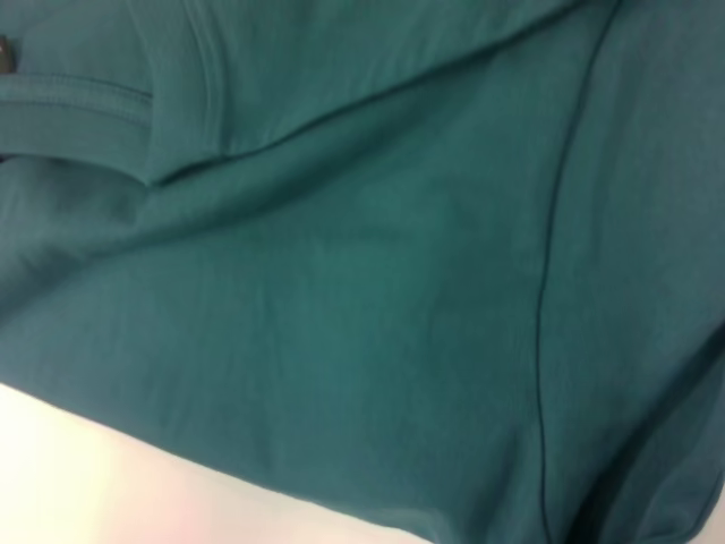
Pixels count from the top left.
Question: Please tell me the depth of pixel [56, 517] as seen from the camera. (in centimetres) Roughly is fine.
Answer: About 29 centimetres.

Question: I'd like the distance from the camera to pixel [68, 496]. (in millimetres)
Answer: About 290 millimetres.

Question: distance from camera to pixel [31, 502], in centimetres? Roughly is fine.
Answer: About 30 centimetres.

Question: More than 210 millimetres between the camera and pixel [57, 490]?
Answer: Yep.

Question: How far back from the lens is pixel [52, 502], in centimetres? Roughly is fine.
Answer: About 29 centimetres.

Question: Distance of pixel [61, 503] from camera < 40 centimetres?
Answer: Yep.

